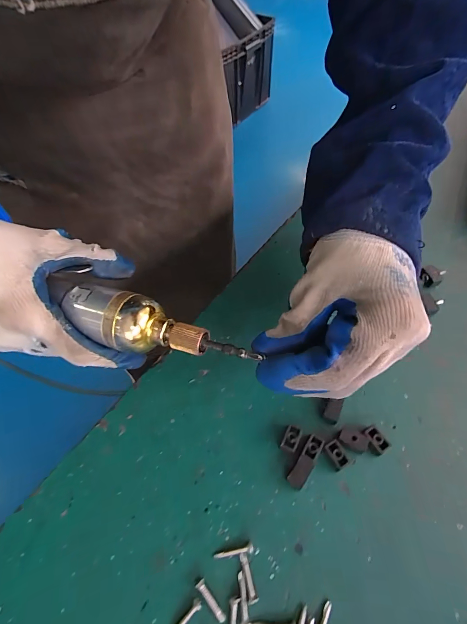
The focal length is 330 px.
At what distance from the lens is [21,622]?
191 millimetres

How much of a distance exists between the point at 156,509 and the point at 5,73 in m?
0.320

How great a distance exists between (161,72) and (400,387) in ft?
1.182

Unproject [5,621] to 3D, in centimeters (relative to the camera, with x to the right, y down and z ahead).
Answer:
(-13.3, 18.0, 19.1)

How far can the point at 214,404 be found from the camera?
258mm

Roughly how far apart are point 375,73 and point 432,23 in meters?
0.036

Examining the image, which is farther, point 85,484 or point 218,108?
point 218,108

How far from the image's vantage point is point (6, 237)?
0.210 meters

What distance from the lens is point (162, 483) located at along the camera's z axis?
22.8 centimetres

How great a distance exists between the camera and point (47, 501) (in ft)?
0.728

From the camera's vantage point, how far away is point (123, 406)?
25.8 cm

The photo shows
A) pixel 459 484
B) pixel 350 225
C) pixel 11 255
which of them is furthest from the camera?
pixel 459 484

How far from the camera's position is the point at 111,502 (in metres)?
0.224

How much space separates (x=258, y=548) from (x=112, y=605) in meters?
0.093

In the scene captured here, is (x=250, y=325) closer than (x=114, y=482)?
No

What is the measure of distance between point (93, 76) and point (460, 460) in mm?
405

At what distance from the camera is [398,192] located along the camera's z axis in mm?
185

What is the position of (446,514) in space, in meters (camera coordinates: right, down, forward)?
(0.142, 0.136, 0.218)

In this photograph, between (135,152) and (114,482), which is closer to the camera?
(114,482)

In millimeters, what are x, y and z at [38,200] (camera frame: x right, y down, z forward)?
(-243, -139, 406)

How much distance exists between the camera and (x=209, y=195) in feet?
1.578

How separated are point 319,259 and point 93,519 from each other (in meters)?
0.225

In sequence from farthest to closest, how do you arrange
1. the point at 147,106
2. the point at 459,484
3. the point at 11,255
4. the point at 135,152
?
the point at 135,152 → the point at 147,106 → the point at 459,484 → the point at 11,255
